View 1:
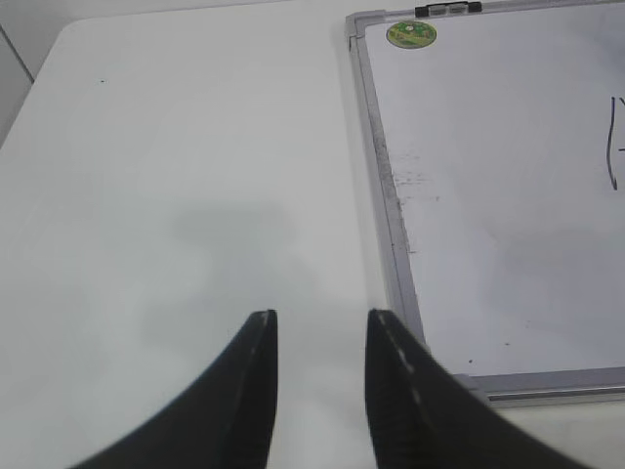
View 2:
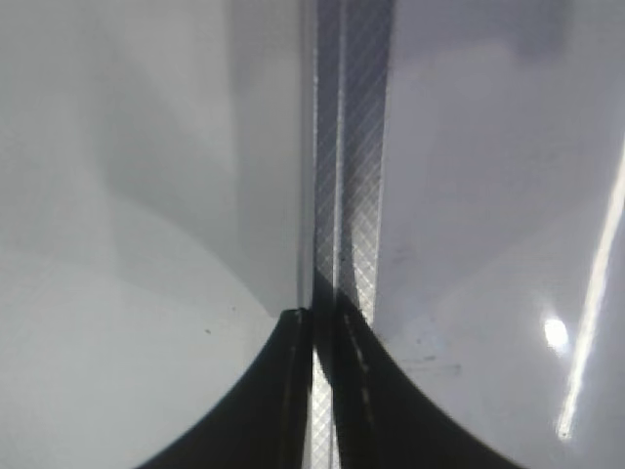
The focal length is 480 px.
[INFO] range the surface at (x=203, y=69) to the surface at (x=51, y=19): 1 inch.
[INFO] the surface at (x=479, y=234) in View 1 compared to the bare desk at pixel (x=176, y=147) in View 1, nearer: The surface at (x=479, y=234) in View 1.
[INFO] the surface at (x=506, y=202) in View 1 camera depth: 15 inches.
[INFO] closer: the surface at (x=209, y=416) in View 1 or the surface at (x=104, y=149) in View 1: The surface at (x=209, y=416) in View 1.
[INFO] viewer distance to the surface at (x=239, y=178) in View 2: 4 inches.
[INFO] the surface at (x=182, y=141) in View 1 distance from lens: 18 inches.
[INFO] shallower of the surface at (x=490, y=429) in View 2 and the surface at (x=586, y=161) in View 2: The surface at (x=586, y=161) in View 2.
